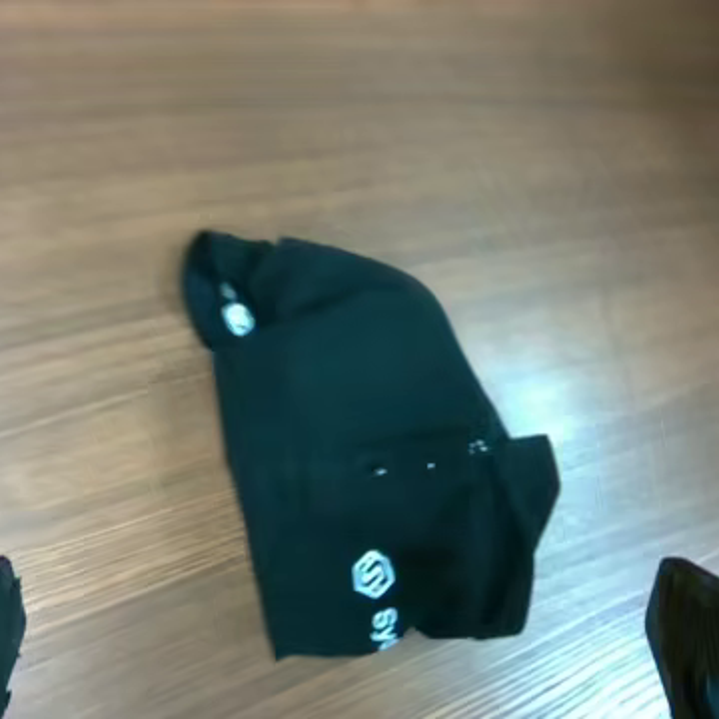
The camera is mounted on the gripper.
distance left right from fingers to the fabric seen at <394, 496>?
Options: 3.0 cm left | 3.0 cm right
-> 3.0 cm right
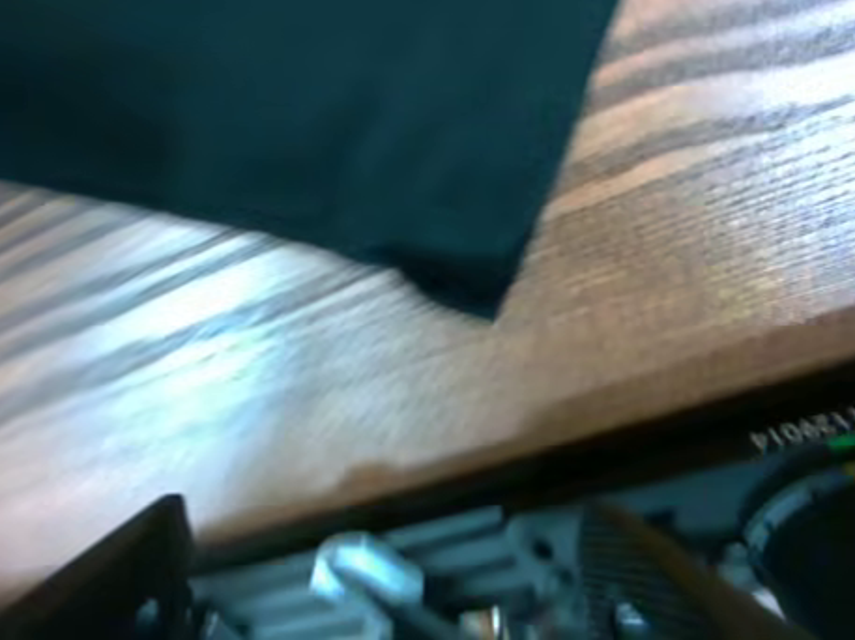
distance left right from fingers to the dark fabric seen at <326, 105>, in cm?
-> 1.8 cm left
